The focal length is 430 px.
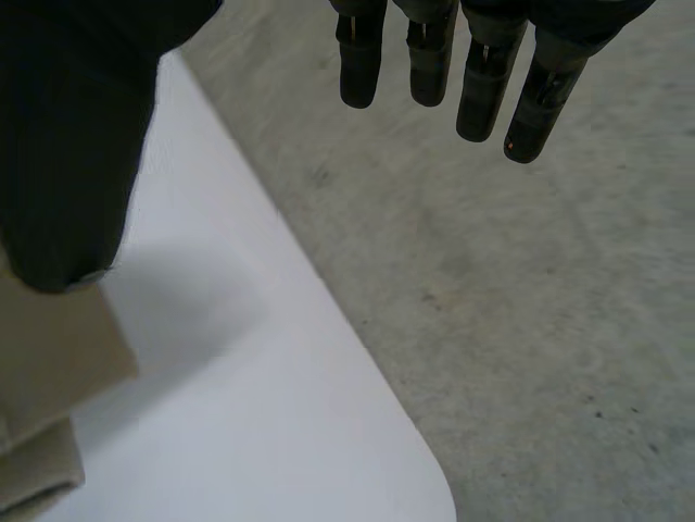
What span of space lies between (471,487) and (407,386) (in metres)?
0.165

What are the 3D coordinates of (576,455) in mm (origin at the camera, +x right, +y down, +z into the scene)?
(294, 250, 536)

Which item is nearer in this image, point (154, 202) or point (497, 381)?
point (154, 202)

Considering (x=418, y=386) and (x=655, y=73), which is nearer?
(x=655, y=73)

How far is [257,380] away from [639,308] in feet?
1.464

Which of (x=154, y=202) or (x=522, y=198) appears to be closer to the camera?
(x=154, y=202)

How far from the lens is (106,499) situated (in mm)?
173

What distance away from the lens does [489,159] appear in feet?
1.644

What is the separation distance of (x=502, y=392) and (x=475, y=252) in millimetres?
183

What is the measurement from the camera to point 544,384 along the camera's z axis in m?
0.530

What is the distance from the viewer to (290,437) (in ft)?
1.006

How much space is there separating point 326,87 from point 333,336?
30.1 cm

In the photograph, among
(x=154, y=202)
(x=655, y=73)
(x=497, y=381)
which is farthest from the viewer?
(x=497, y=381)

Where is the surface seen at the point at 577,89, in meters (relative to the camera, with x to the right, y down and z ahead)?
(0.259, -0.186, 0.470)

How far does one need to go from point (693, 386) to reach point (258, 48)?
0.660 meters

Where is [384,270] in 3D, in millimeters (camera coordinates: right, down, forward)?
(53, 16, 548)

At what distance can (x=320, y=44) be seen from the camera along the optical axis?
20.43 inches

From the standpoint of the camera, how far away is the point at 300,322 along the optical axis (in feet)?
1.406

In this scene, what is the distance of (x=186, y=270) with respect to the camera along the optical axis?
30.6 cm

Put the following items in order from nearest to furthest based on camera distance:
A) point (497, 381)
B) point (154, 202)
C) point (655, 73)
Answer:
point (154, 202), point (655, 73), point (497, 381)

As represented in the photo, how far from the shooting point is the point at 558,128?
480 mm

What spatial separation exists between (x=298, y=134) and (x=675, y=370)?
0.533m

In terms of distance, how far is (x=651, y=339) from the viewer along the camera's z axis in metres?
0.496
